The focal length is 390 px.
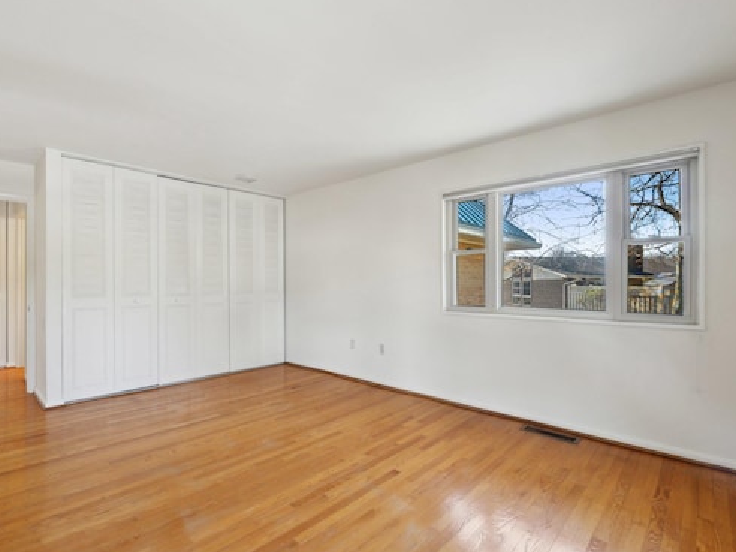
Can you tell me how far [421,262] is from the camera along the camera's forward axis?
4.27m

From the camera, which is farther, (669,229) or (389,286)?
(389,286)

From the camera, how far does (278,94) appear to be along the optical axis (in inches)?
104

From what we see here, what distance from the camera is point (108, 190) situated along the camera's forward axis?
3830mm

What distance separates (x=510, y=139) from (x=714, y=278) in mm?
1796

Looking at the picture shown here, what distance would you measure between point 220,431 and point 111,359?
1739 mm

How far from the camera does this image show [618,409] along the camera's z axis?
3.18m

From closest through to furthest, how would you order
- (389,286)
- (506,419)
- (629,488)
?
1. (629,488)
2. (506,419)
3. (389,286)

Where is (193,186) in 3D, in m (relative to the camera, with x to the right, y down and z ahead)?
(-2.16, -1.10, 4.58)

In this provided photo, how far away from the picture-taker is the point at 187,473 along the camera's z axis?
2.42m

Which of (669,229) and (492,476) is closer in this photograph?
(492,476)

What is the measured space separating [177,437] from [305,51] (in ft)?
9.56

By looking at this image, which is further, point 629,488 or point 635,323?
point 635,323

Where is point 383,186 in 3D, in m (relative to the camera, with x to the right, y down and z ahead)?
(0.15, -1.05, 4.61)

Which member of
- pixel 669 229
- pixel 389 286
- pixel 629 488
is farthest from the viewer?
pixel 389 286

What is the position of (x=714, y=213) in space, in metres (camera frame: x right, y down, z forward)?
(2.26, -0.42, 2.86)

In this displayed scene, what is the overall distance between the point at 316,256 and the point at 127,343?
8.31 ft

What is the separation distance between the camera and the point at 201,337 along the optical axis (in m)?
4.70

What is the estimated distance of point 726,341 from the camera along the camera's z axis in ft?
9.31

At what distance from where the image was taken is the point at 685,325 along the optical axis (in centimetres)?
299

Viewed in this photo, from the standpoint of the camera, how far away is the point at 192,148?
3585 millimetres

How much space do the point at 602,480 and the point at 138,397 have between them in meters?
4.10

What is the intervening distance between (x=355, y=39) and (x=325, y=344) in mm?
3877
